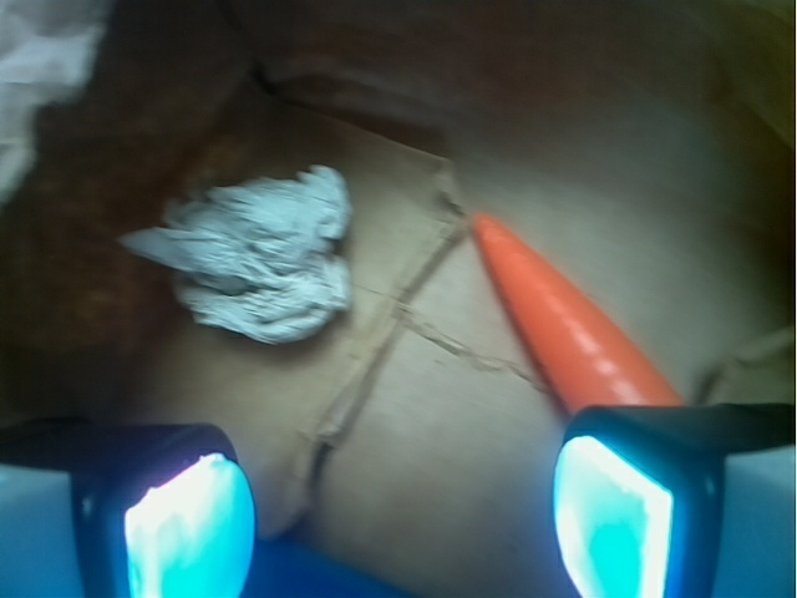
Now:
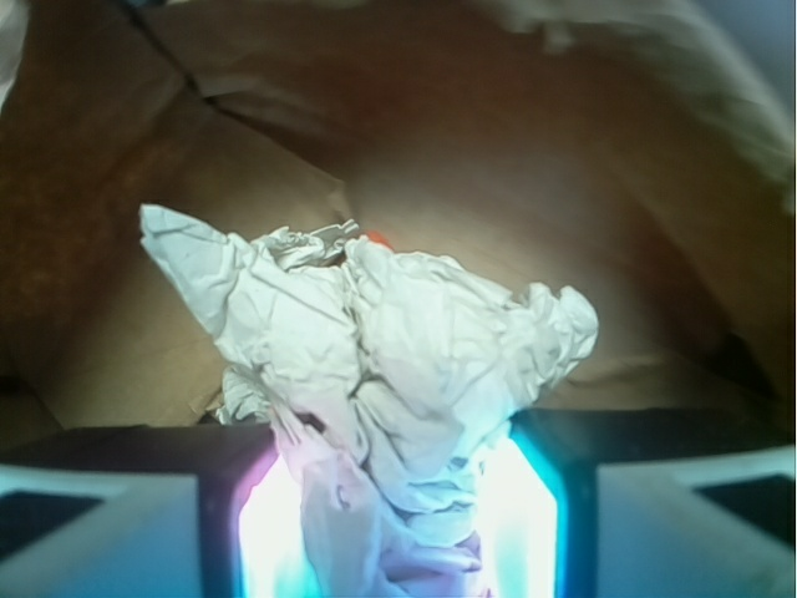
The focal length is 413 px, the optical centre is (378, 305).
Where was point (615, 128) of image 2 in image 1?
[762, 77]
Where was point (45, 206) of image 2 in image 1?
[102, 215]
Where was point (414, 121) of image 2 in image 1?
[516, 88]
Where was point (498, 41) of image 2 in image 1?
out of view
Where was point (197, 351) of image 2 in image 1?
[290, 366]
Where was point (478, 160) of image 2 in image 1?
[590, 124]
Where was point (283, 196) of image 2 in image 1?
[368, 184]
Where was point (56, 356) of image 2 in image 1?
[122, 388]
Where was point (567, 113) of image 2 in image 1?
[704, 64]
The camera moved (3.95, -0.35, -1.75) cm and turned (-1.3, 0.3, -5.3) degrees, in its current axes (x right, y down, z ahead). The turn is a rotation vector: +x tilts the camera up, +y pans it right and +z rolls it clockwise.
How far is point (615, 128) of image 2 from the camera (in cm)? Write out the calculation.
Match in image 1: (762, 77)
Lens distortion: too large to triangulate
Estimated depth ≈ 10.9 cm
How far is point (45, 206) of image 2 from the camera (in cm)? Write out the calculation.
Match in image 1: (102, 215)
Lens distortion: too large to triangulate
Estimated depth ≈ 15.3 cm
